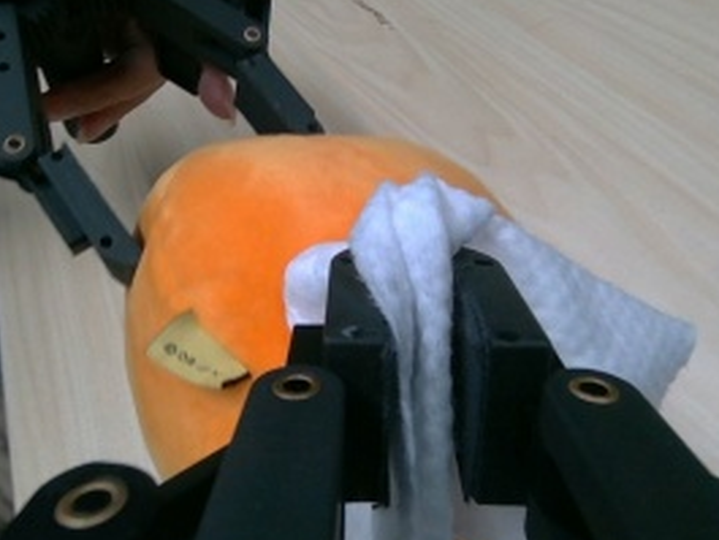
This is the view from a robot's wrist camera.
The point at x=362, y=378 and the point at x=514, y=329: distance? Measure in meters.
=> My estimate is 0.020 meters.
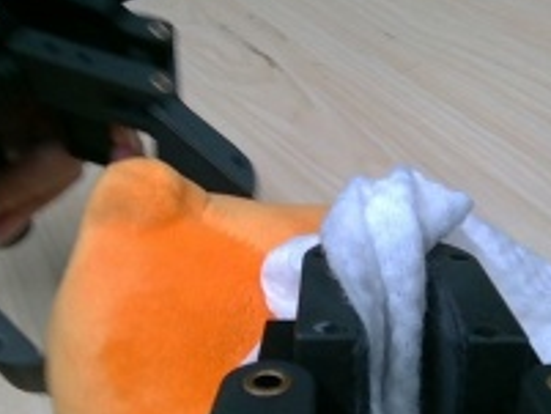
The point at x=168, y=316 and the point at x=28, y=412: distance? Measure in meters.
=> My estimate is 0.181 meters.
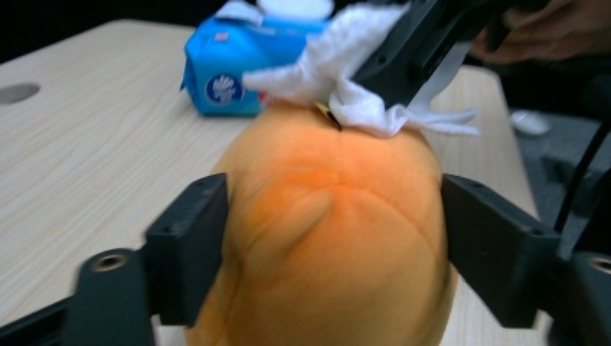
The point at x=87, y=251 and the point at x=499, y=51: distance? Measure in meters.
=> My estimate is 0.268 meters.
